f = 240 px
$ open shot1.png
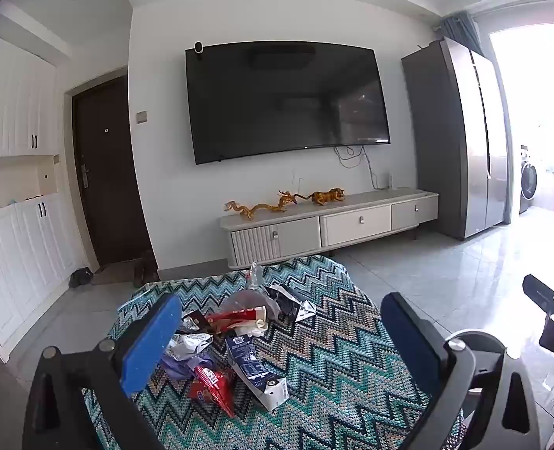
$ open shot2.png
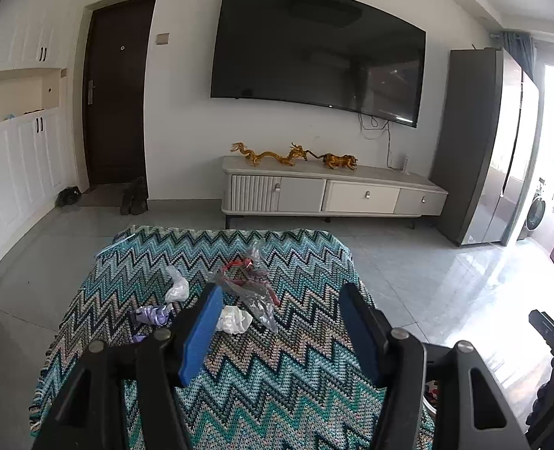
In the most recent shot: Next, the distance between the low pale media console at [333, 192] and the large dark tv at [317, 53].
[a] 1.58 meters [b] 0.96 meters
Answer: b
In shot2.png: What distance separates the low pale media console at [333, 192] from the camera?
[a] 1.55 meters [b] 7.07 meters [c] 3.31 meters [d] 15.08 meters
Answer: a
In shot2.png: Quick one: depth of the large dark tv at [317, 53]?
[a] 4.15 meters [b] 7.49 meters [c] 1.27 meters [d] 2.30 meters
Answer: c
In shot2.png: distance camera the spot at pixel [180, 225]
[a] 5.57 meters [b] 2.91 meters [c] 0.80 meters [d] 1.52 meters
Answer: d
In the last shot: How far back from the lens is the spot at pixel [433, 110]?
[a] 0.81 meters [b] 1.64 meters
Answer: b
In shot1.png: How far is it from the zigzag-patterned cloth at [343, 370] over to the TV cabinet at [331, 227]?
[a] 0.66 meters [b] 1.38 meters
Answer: b
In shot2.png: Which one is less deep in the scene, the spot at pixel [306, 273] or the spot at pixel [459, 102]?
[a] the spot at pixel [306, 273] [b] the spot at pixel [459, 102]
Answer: a
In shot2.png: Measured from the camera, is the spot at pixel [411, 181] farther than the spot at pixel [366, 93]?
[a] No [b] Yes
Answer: b
